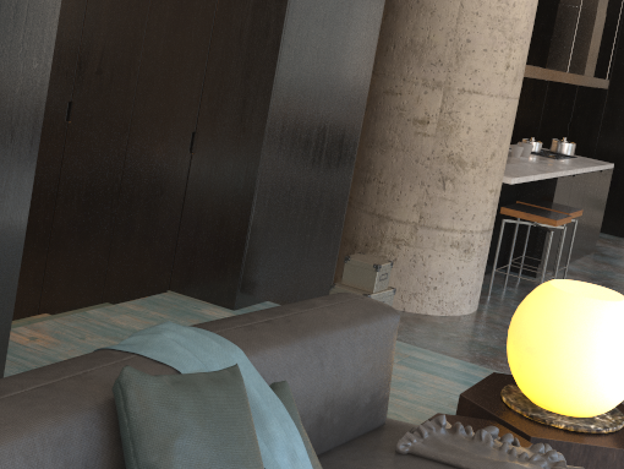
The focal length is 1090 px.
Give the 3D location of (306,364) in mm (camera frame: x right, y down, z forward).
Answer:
(-10, 286, 2446)

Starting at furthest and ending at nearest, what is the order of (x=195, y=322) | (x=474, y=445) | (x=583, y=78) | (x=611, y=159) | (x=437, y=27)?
(x=611, y=159)
(x=583, y=78)
(x=437, y=27)
(x=195, y=322)
(x=474, y=445)

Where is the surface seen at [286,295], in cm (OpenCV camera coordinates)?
(-12, 30, 550)

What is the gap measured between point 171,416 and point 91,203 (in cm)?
368

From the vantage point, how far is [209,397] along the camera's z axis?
1.95m

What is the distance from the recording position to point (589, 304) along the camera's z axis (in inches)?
136

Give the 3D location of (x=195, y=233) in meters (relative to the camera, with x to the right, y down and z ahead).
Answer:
(-0.54, -0.01, 5.14)

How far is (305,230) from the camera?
550cm

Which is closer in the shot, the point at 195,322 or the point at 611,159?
the point at 195,322

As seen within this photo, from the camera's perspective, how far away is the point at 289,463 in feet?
6.99

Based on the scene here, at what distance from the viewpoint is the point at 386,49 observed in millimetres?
7383

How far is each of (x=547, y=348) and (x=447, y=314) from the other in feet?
13.4

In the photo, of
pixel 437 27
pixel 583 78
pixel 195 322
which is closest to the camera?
pixel 195 322

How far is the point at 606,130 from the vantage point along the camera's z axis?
1250cm

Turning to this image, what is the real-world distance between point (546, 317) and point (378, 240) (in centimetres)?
399

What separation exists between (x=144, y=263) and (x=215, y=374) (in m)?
3.32

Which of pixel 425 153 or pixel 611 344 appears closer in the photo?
pixel 611 344

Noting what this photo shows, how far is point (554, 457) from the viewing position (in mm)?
2771

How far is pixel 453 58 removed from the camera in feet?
23.3

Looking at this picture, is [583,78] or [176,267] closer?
[176,267]

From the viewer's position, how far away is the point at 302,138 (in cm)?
524

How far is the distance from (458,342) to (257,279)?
2.12 meters

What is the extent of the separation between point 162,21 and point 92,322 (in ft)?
4.85
